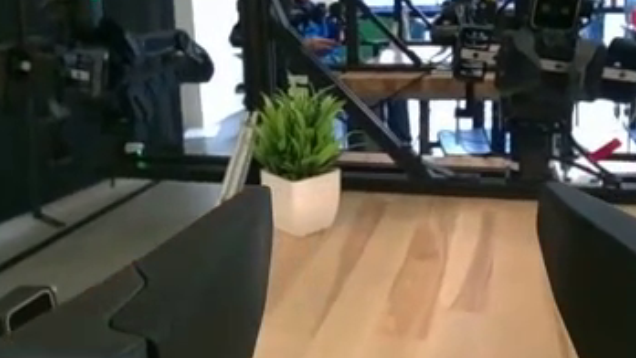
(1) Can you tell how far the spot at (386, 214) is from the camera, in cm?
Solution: About 72.2 cm
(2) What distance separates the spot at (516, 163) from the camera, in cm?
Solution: About 74.9 cm
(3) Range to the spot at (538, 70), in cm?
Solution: About 62.9 cm
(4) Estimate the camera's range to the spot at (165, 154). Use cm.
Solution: About 95.6 cm
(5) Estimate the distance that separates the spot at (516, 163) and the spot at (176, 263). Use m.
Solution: About 0.725 m
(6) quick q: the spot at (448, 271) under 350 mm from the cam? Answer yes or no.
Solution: No
